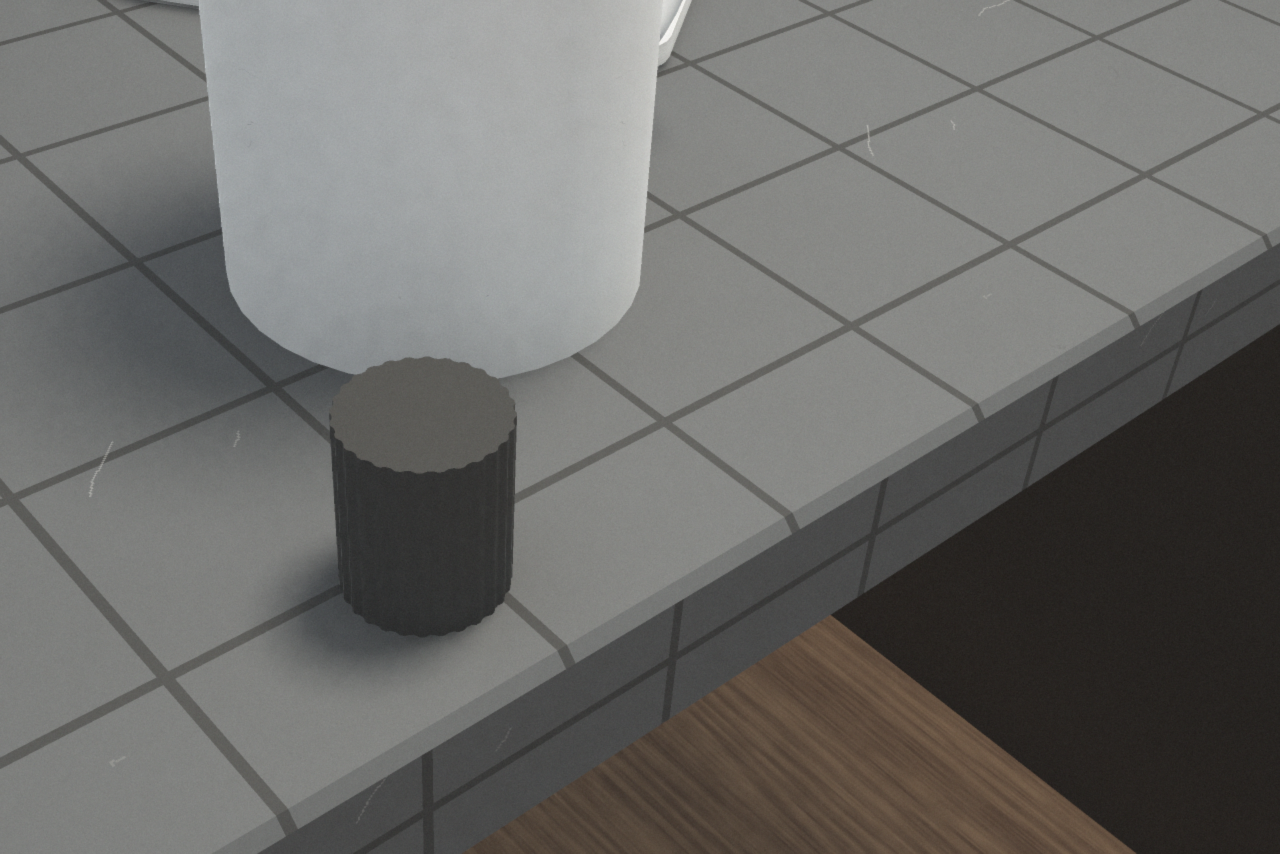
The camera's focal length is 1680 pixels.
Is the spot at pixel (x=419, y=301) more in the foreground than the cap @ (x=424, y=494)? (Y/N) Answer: N
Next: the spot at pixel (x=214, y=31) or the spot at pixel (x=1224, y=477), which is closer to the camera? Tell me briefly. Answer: Looks like the spot at pixel (x=214, y=31).
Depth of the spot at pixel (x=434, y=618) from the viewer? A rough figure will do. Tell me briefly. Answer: It's about 23 cm away.
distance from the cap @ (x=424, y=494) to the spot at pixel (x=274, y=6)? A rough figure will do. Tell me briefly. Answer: About 8 cm apart.
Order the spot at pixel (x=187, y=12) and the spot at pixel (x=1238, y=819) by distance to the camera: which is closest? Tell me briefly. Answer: The spot at pixel (x=187, y=12) is in front.
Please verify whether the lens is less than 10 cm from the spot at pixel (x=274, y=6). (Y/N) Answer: N
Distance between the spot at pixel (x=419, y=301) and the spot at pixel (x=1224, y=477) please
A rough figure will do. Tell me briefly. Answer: roughly 73 cm
